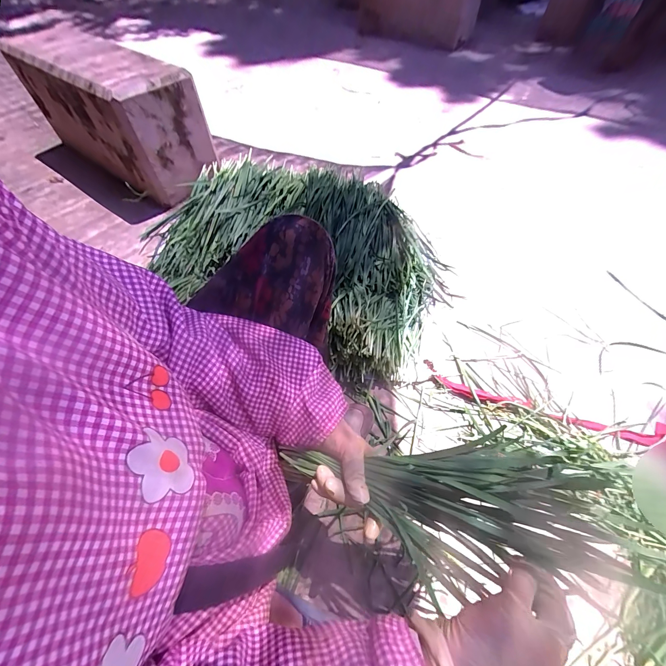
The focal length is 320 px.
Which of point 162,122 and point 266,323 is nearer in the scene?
point 266,323

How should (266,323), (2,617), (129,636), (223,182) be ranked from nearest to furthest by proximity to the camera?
(2,617) < (129,636) < (266,323) < (223,182)

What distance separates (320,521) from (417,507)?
1.049ft

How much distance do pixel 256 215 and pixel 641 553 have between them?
1.021 m

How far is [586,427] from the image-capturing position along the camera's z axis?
2.103 feet

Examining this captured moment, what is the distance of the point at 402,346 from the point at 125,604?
66.3cm

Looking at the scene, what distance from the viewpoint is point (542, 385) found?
0.712 m

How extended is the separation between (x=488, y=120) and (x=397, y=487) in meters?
2.106

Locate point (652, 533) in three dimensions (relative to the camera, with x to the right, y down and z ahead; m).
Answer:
(0.545, 0.343, 0.506)

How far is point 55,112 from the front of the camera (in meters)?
1.143

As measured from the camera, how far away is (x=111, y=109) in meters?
0.869

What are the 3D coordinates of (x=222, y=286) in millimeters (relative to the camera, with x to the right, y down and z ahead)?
(-143, -59, 416)

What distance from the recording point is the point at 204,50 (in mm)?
2149

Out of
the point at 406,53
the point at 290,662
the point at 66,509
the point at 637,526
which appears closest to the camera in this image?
the point at 66,509

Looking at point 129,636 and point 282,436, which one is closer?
point 129,636

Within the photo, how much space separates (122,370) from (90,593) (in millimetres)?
116

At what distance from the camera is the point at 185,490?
0.206 meters

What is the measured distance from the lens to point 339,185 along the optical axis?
852 mm

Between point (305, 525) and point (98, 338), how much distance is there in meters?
0.509

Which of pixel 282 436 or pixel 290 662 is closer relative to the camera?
pixel 290 662

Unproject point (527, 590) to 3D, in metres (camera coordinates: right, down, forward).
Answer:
(0.158, 0.209, 0.241)

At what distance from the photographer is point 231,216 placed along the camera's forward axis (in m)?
0.799

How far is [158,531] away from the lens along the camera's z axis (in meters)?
0.190
